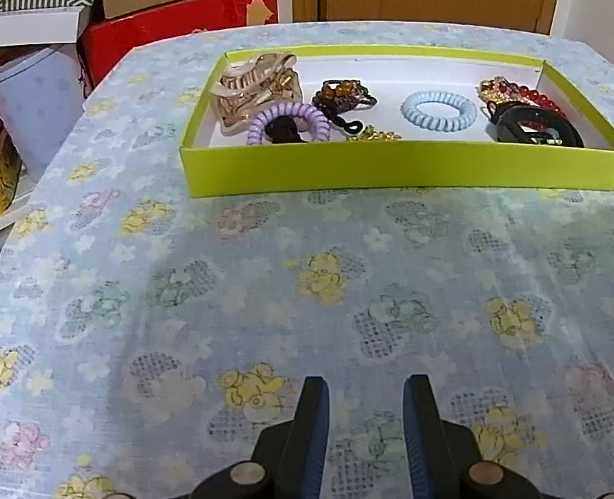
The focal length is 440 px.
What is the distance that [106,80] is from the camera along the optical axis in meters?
0.41

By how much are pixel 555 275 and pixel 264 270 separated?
14.5 centimetres

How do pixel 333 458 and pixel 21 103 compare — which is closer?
pixel 333 458

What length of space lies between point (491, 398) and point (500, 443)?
1.9cm

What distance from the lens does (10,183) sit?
28.33 inches

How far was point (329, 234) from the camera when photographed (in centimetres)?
22.1

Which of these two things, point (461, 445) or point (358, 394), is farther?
point (358, 394)

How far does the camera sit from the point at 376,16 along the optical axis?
1.02 m

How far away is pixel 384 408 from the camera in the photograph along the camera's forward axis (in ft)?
0.51

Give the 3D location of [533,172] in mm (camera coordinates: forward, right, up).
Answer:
(233, 132, 48)

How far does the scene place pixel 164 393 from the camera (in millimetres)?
165

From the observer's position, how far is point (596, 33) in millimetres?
1119

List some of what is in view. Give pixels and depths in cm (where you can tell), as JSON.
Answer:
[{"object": "purple spiral hair tie", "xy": [287, 125]}, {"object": "blue spiral hair tie", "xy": [438, 114]}, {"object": "lime-green tray", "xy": [406, 171], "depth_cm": 23.5}, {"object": "blue flowered cloth", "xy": [371, 285], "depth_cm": 19.8}, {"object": "black band", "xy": [535, 128]}]

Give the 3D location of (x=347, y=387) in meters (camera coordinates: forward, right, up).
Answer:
(0.163, 0.015, -0.053)

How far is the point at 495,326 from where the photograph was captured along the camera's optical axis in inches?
6.96

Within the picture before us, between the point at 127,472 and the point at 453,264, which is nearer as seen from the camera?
the point at 127,472

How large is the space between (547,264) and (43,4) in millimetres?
818

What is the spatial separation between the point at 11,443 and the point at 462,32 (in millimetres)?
554
